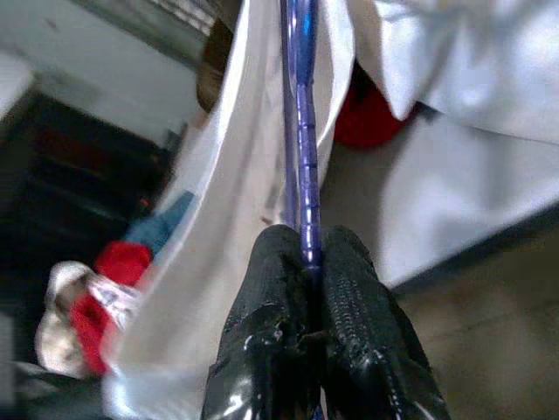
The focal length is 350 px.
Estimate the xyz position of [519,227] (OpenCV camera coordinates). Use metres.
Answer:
(0.097, 0.008, 0.142)

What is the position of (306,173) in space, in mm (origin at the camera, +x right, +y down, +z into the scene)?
(6, -8, 86)

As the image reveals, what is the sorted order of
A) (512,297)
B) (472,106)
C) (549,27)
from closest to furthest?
(549,27) < (472,106) < (512,297)

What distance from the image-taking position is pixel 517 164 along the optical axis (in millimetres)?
149

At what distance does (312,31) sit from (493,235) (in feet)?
0.375

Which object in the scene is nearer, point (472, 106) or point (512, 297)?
point (472, 106)

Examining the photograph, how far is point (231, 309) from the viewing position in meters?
0.067

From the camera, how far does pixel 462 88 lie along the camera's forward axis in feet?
0.479

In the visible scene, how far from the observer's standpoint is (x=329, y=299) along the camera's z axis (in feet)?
0.221

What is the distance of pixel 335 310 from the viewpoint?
0.064 metres

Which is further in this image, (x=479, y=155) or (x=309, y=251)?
(x=479, y=155)

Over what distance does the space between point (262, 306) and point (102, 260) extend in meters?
0.662

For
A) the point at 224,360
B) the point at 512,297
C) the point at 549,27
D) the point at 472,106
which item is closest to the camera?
the point at 224,360

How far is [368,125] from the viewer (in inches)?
9.07

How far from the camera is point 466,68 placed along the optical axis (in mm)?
140

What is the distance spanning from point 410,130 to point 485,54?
0.278 ft

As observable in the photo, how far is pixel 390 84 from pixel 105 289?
607 mm

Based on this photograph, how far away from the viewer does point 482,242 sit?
0.152m

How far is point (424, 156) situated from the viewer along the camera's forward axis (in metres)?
0.200

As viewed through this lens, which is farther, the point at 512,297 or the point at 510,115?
the point at 512,297

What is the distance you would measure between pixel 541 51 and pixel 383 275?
0.123m

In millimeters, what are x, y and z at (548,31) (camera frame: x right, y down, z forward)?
(87, -57, 112)

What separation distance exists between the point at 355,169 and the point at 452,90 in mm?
103
